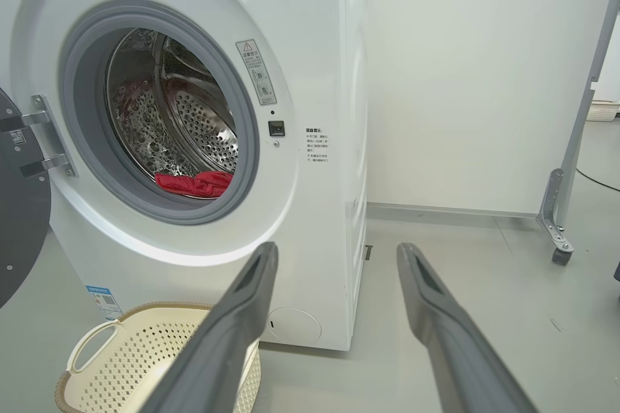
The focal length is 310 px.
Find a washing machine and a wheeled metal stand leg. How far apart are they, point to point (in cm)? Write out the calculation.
Washing machine: pixel (102, 95), depth ≈ 49.1 cm
Wheeled metal stand leg: pixel (564, 249), depth ≈ 80.3 cm
Offset in the image plane ≈ 104.0 cm
Depth offset = 80.3 − 49.1 = 31.2 cm
Total distance = √(offset in the image plane² + depth offset²) = √(104.0² + 31.2²) = 108.6 cm
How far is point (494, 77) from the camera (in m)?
0.770
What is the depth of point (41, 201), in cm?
45.4
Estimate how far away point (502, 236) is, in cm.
97.2
